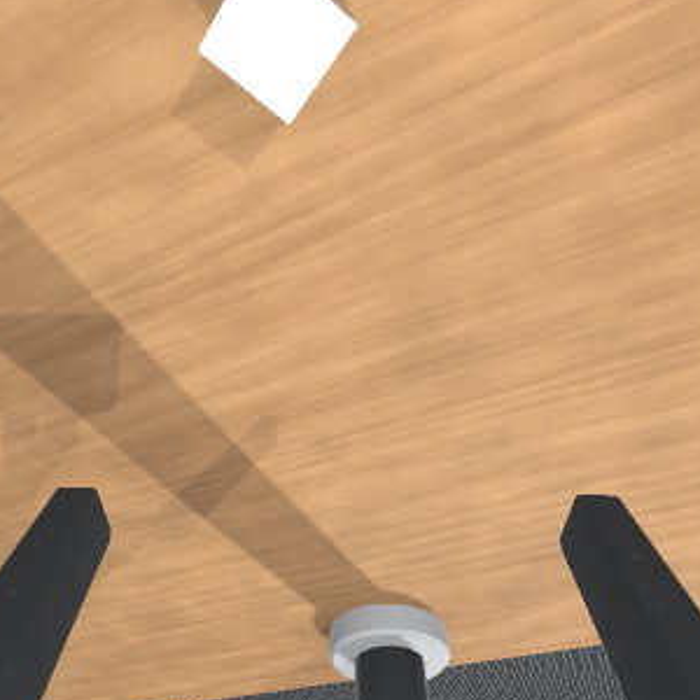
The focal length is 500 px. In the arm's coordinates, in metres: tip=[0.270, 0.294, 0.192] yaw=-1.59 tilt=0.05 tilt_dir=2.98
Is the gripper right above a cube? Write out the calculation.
Cube: pixel (276, 31)
Spot straight below the gripper: (335, 245)
Gap right in the image ~ -0.016 m
Gap up in the image ~ 0.076 m
Image right, in the arm's axes = (cos(yaw), sin(yaw)) = (cos(-1.59), sin(-1.59)) = (-0.019, -1.000)
Image up, in the arm's axes = (-sin(yaw), cos(yaw)) = (1.000, -0.019)
Move = gap right * image right + gap up * image up = -0.016 * (-0.019, -1.000) + 0.076 * (1.000, -0.019) = (0.076, 0.015) m
New position = tip + move = (0.270, 0.294) + (0.076, 0.015) = (0.346, 0.309) m
Length of the move = sqrt(0.076**2 + 0.015**2) = 0.077 m
Lined up (within 0.02 m)? 0.077 >= 0.02, so no
